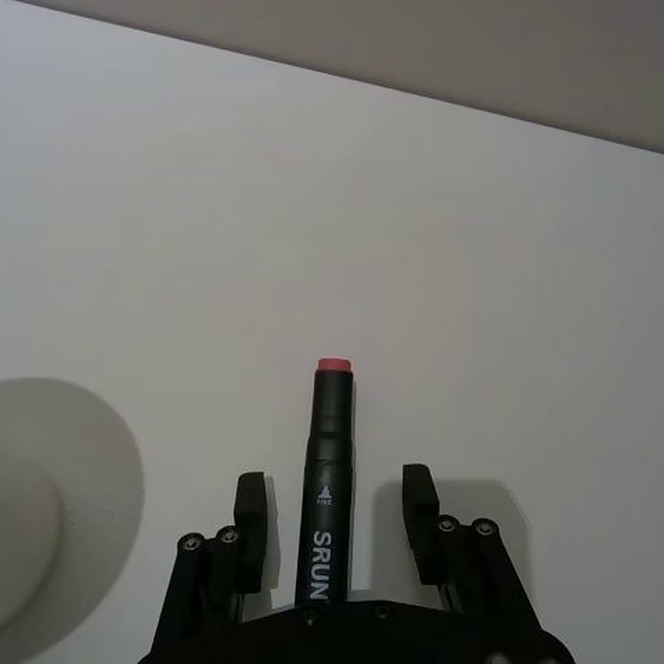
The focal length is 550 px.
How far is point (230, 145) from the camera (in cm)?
24.3
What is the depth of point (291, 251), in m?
0.225
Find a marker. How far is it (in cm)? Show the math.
Location: (323, 556)
Opposite edges: (305, 481), (352, 484)
Apparent size = √((352 − 305)² + (484 − 481)²) = 47 px
Physical size ≈ 1.4 cm
Distance = focal length × physical size ÷ apparent size = 550 × 1.4 ÷ 47 = 16.4 cm
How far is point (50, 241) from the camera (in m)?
0.234
